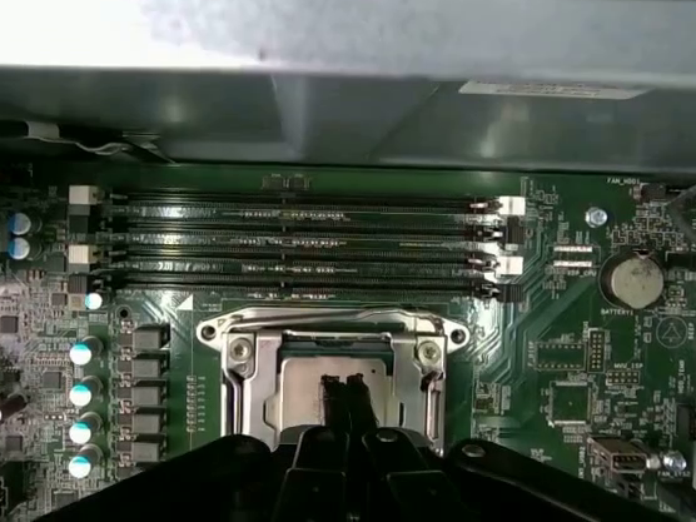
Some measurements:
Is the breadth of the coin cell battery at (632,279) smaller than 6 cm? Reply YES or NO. YES
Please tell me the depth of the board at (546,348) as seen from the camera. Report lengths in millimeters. It's about 193 mm away.
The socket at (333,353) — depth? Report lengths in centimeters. Around 18.5 cm.
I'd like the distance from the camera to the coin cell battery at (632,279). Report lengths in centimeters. 18.7 cm from the camera.
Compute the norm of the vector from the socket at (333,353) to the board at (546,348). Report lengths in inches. 3.3 in
